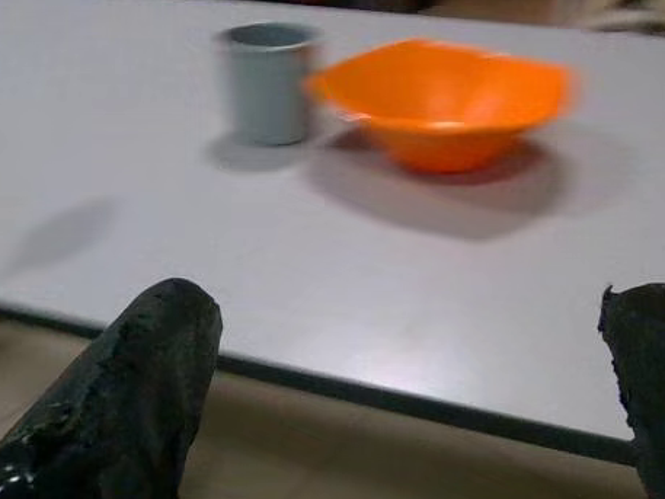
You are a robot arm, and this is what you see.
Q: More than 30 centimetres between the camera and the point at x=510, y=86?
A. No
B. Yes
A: B.
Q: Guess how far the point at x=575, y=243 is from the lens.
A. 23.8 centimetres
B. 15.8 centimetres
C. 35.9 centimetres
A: C.
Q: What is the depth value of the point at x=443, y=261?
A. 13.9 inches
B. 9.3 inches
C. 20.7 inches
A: A.
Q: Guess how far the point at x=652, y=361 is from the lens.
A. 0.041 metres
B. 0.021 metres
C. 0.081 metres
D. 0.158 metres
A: C.
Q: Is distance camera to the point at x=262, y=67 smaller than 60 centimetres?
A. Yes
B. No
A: A.
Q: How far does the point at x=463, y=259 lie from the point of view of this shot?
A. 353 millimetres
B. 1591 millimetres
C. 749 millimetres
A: A.
